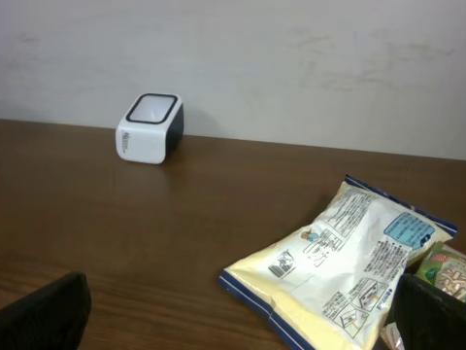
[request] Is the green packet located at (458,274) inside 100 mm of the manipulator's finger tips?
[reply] No.
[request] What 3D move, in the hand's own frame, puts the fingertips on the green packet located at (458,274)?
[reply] 176 mm to the right, 108 mm down, 126 mm forward.
